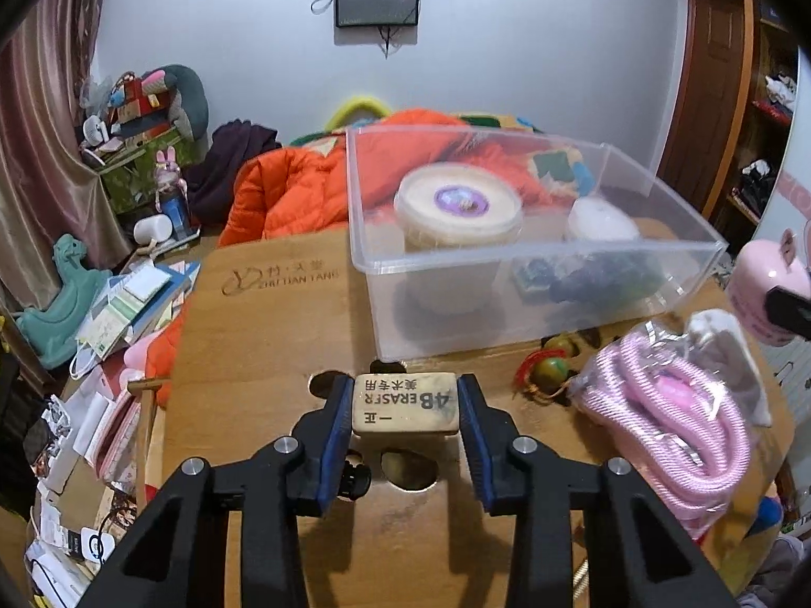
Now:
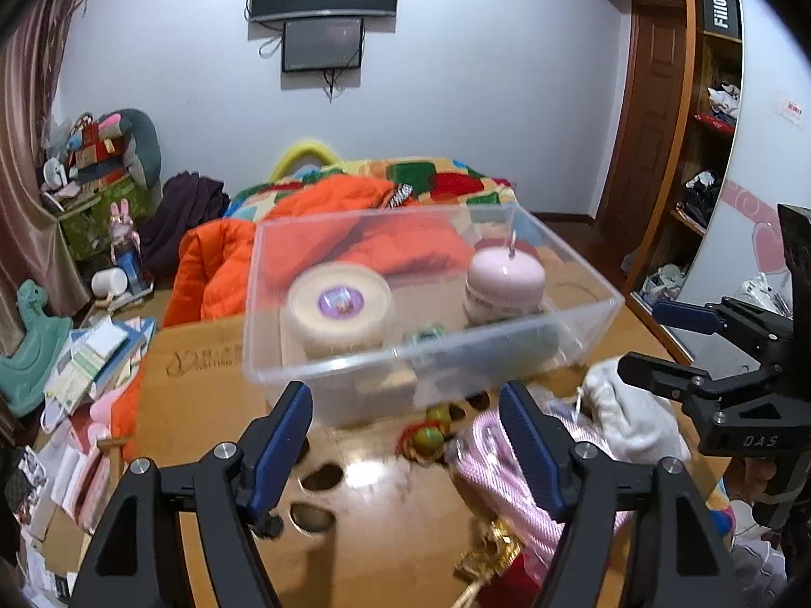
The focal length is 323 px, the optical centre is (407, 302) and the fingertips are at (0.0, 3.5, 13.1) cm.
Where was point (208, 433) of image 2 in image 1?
[268, 357]
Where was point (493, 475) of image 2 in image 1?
[627, 411]
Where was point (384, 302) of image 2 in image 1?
[510, 205]
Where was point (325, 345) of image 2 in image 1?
[453, 239]
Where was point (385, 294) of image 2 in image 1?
[510, 198]
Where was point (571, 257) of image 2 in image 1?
[671, 199]
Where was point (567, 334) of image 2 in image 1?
[667, 280]
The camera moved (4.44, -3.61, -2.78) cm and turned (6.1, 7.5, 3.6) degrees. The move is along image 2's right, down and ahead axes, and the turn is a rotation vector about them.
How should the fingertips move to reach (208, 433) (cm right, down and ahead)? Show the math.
In image 1: (268, 357)
Lens distortion: too large to triangulate
Estimated depth ≈ 17.8 cm
Right of the camera ≈ -13.7 cm
Down from the camera ≈ 9.0 cm
From the fingertips = (right, down, depth) - fingertips = (-13.7, 9.0, 17.8) - (0.0, 3.5, 13.1) = (-13.7, 5.5, 4.7) cm
Between the fingers? no
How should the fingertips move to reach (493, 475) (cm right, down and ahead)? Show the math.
In image 1: (627, 411)
Lens distortion: too large to triangulate
Estimated depth ≈ 15.4 cm
Right of the camera ≈ 4.7 cm
Down from the camera ≈ 9.5 cm
From the fingertips = (right, down, depth) - fingertips = (4.7, 9.5, 15.4) - (0.0, 3.5, 13.1) = (4.7, 6.0, 2.3) cm
Between the fingers? no
